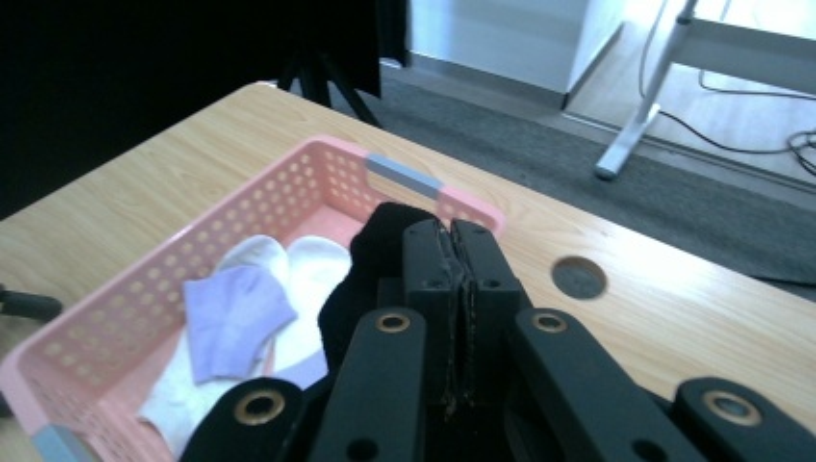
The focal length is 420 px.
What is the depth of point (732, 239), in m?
1.213
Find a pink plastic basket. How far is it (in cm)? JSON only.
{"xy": [79, 372], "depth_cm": 29.7}
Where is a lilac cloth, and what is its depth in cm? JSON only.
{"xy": [239, 308], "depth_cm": 35.1}
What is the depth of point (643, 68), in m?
1.816
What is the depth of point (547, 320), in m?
0.073
